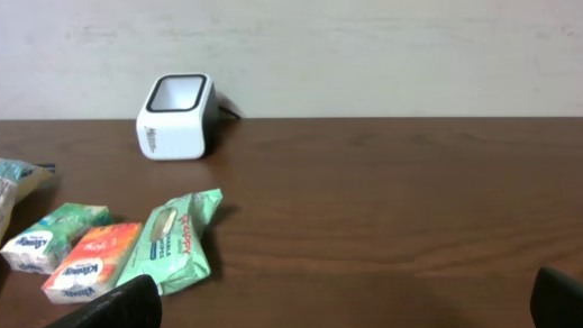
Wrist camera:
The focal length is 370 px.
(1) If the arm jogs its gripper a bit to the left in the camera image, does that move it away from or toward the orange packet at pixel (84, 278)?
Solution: toward
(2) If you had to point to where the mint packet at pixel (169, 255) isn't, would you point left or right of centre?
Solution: right
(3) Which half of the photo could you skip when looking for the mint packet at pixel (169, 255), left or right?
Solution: right
